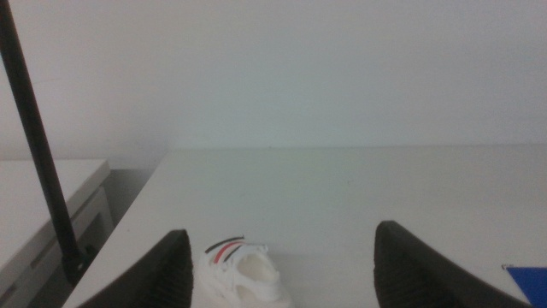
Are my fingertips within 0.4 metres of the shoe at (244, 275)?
Yes.
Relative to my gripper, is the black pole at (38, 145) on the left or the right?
left
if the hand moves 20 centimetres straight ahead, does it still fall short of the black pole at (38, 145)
Yes.
